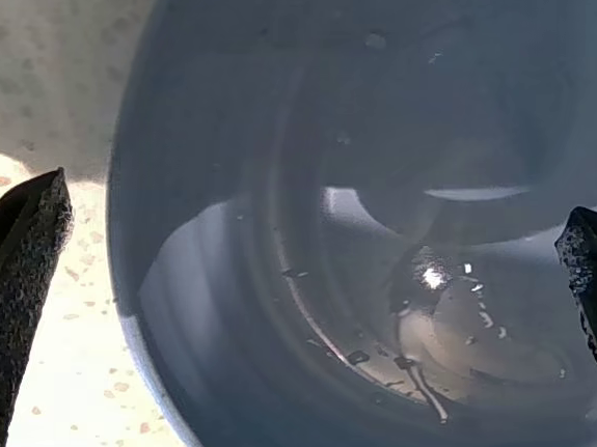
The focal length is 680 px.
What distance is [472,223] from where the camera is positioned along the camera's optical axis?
0.478 feet

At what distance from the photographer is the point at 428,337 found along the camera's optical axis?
0.153m

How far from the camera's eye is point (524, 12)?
0.413 feet

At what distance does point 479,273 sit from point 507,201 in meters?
0.017

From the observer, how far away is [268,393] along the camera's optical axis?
0.141 metres

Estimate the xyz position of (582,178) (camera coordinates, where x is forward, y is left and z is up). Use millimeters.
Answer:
(147, -60, 9)

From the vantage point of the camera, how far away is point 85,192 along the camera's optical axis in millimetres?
126

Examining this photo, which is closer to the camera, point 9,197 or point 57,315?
point 9,197

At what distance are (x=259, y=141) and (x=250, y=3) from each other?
0.92 inches

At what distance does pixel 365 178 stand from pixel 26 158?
0.064m

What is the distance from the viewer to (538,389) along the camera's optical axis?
0.168 metres

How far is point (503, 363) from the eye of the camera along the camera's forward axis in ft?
0.531

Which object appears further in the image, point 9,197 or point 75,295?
point 75,295

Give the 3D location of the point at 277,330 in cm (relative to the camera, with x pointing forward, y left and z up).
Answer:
(13.8, 0.4, -2.2)

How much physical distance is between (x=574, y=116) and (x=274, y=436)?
0.294 ft

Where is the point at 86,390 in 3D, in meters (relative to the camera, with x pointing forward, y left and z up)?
(0.148, 0.048, -0.037)

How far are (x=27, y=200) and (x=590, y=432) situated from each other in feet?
0.487

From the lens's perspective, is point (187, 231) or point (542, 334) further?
point (542, 334)

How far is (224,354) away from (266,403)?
0.055 feet

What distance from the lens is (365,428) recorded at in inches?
6.12

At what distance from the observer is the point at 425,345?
0.153 m
